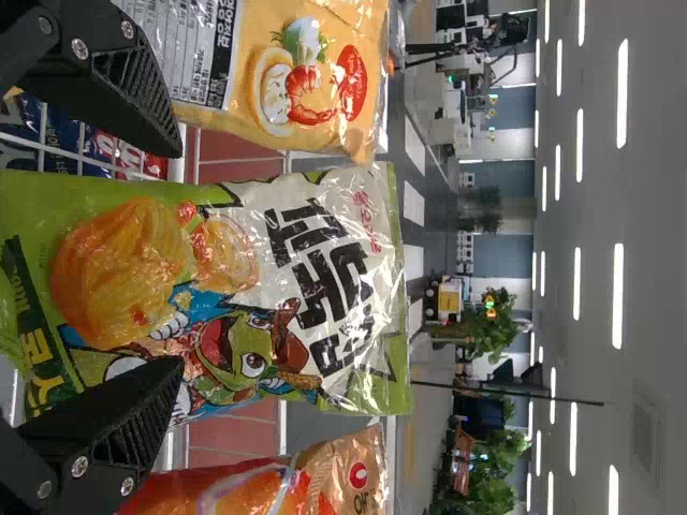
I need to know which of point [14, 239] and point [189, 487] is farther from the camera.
Probably point [189, 487].

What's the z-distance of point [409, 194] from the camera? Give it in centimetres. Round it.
Its depth is about 595 cm.

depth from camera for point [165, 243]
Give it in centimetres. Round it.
22 cm from the camera.

